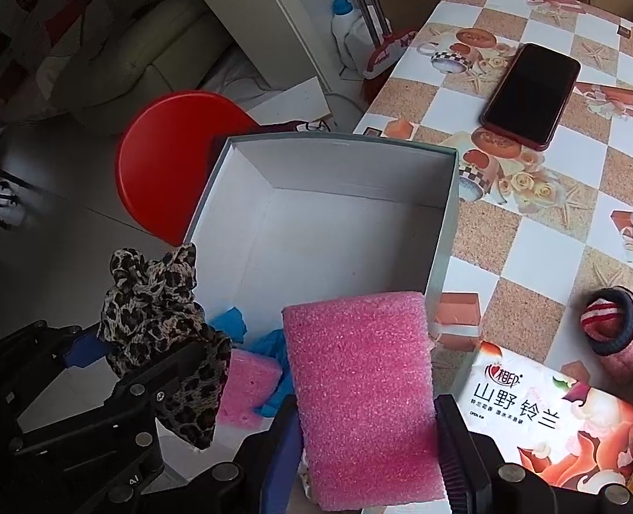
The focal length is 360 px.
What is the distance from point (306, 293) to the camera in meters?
0.344

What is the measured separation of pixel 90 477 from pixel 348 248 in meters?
0.287

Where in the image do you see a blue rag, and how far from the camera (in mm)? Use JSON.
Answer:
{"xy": [272, 350], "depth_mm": 314}

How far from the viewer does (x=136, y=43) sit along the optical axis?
91.2 cm

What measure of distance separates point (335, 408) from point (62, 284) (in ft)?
6.231

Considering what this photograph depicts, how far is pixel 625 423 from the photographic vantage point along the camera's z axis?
15.7cm

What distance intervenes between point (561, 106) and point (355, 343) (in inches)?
14.54

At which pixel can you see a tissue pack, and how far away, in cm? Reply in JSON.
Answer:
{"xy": [541, 426], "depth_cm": 18.2}

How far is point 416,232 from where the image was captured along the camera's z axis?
1.056 feet

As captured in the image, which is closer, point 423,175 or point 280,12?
point 423,175

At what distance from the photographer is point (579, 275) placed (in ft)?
0.841

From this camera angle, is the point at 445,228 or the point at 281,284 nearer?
the point at 445,228

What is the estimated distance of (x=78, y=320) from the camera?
53.61 inches

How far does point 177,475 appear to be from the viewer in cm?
23.4

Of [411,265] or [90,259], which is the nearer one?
[411,265]

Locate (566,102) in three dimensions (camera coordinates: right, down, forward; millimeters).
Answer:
(261, -183, 301)

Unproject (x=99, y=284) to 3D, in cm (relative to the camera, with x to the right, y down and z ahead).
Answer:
(-93.7, 7.9, 135.2)

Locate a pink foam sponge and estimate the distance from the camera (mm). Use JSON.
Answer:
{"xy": [363, 397], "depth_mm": 101}

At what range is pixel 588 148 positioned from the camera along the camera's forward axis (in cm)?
28.4

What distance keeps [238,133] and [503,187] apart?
593 mm

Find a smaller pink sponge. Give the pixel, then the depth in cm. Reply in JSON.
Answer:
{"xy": [249, 388], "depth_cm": 29.4}

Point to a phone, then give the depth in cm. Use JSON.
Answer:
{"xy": [533, 86], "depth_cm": 31.8}

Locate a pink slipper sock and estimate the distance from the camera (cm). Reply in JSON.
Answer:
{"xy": [620, 326], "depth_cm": 19.8}
